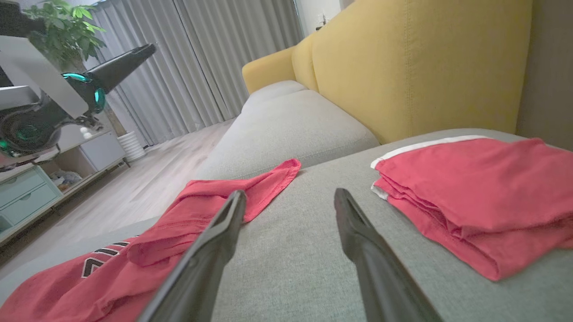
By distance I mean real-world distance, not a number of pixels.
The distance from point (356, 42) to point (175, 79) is 337.3 cm.
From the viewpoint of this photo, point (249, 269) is 22.7 cm away.
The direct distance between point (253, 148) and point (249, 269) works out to 46.8 cm.
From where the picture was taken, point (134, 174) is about 233.9 cm away.
